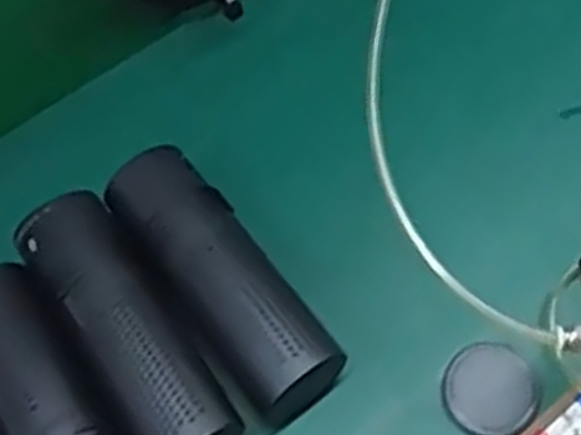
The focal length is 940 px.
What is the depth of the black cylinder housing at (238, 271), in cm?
52.9
